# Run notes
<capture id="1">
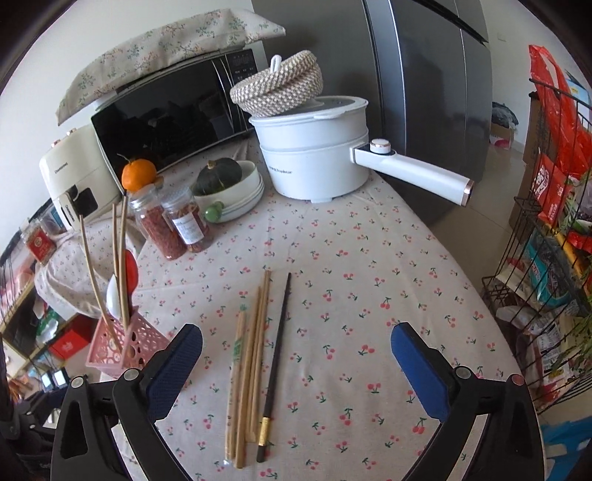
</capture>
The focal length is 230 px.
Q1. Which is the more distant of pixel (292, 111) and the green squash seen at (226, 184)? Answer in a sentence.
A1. I think the green squash seen at (226, 184).

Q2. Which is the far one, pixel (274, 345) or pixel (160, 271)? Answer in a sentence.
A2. Pixel (160, 271) is the more distant one.

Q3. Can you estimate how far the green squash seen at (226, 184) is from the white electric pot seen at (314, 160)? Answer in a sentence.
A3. It comes to 17.8 cm.

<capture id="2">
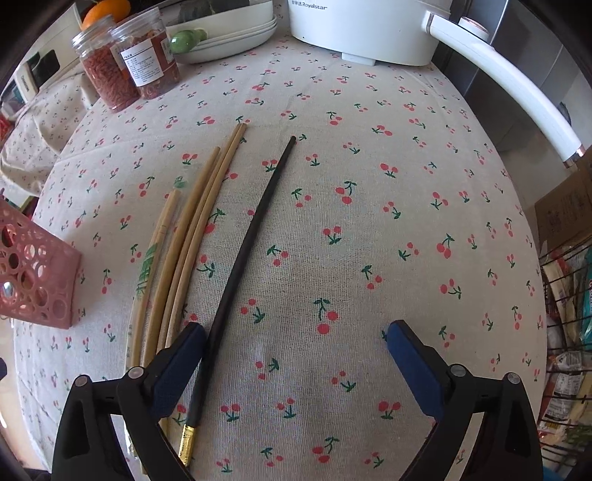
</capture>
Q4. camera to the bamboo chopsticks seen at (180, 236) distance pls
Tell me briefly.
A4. Close to 12.3 cm.

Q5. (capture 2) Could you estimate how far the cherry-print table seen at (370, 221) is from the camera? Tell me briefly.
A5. Close to 13.1 cm.

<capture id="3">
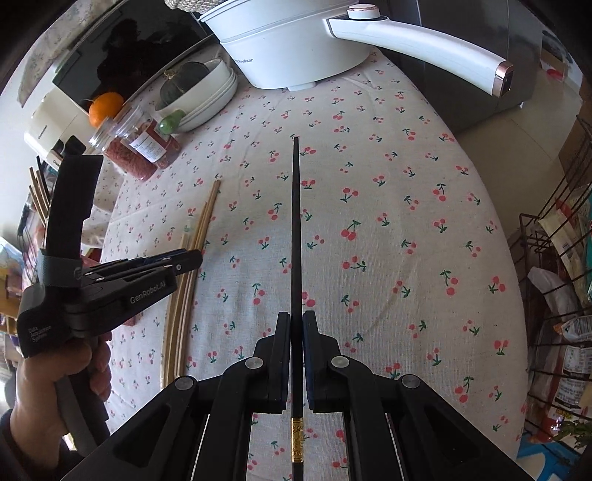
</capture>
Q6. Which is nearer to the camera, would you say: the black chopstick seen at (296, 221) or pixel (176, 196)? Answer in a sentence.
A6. It's the black chopstick seen at (296, 221).

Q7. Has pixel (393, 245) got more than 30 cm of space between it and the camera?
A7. no

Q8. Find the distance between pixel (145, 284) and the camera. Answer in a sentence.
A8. It's roughly 11.0 cm from the lens.

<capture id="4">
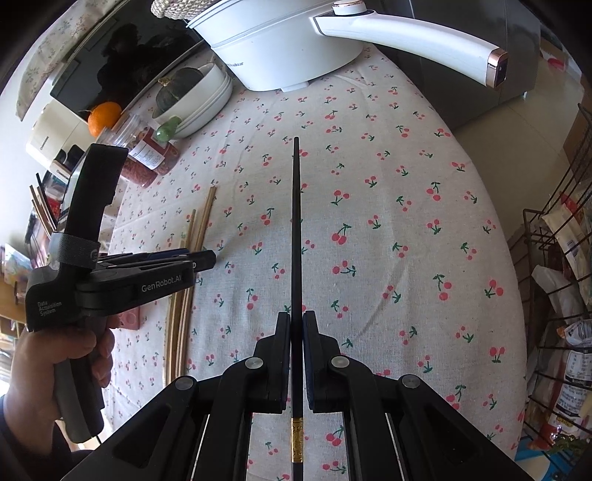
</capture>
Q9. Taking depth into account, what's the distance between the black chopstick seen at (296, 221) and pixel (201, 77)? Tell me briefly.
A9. Close to 35.9 cm.

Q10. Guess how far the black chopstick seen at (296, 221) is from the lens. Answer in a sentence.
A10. It's about 14.9 cm away.

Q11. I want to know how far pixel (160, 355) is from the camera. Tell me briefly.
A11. Around 21.7 cm.

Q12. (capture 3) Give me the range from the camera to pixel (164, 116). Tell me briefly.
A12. Roughly 27.0 cm.

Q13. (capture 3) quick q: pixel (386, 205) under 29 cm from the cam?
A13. yes

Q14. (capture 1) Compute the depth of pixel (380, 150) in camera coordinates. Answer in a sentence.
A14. The depth is 31.4 cm.

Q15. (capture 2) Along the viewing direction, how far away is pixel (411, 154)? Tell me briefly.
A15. 14.9 cm, roughly.

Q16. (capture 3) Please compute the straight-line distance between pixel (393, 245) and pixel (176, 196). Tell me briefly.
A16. ~28.0 cm

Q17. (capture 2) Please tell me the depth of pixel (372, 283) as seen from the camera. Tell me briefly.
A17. Roughly 12.0 cm.

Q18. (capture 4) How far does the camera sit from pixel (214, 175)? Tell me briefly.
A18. 26.7 cm from the camera.

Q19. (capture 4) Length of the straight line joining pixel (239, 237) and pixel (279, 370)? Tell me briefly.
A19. ~16.1 cm

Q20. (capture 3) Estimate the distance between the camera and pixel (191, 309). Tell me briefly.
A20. Looks like 20.7 cm.

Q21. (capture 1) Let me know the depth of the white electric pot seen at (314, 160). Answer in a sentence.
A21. That's 36.1 cm.

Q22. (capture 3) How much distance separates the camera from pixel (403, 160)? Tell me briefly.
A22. Looks like 18.0 cm.

